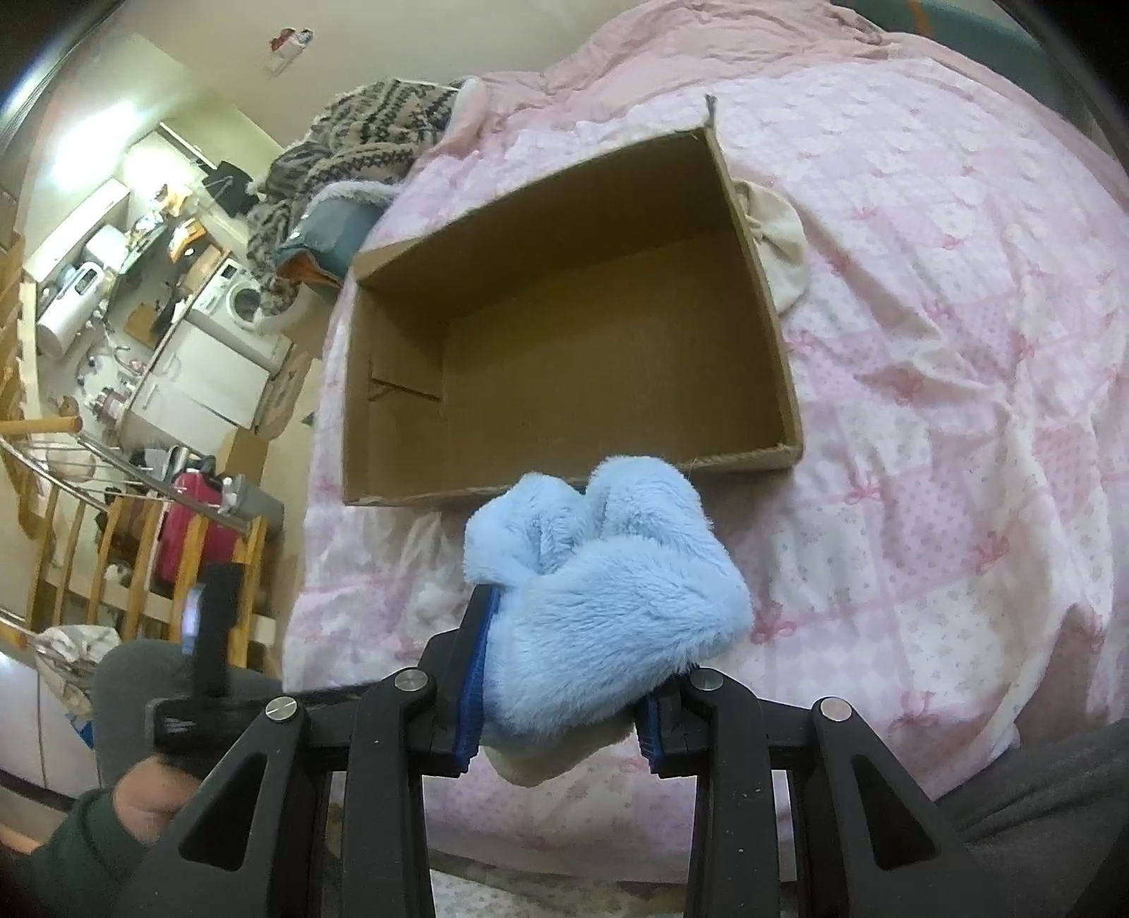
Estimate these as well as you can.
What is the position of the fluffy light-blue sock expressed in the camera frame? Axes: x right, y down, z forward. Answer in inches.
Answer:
(0.4, 0.8, 3.4)
